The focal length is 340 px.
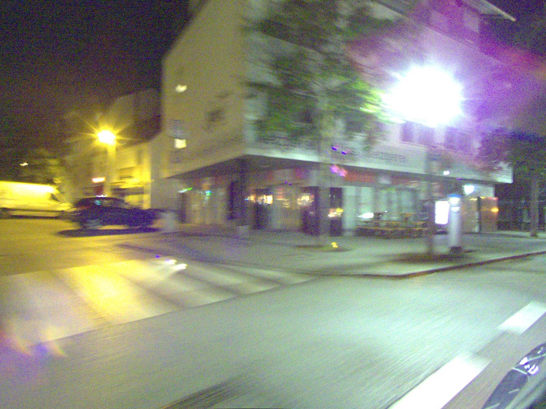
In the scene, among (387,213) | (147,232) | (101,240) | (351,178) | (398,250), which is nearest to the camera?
(398,250)

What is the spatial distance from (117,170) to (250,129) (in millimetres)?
21363

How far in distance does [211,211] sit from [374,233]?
9484 mm

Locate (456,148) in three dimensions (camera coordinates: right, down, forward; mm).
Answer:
(10543, -3101, 20247)

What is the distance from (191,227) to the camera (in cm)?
1826

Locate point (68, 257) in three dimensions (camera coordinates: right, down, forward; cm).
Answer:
(-520, 130, 831)

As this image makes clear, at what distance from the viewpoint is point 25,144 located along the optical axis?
2578 centimetres

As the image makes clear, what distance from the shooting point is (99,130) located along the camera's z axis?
34.1 meters

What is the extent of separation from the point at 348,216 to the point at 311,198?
2.88m

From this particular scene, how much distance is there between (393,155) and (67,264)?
14.7 meters

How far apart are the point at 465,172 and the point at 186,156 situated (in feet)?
52.6

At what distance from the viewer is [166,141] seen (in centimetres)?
2137

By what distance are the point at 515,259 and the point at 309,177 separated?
7.95 metres

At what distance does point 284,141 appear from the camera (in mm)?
13381

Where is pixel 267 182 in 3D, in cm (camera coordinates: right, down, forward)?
(-32, -108, 1728)

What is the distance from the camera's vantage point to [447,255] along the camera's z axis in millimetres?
9729

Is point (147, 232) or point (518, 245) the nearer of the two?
point (518, 245)

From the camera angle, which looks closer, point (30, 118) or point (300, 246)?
point (300, 246)

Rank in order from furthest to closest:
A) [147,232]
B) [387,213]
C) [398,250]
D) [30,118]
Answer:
[30,118] > [387,213] > [147,232] > [398,250]

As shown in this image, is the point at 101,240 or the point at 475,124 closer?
the point at 101,240

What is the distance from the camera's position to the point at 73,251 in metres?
9.40

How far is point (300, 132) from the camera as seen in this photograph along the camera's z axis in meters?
11.4

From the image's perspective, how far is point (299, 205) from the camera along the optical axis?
16.3 meters
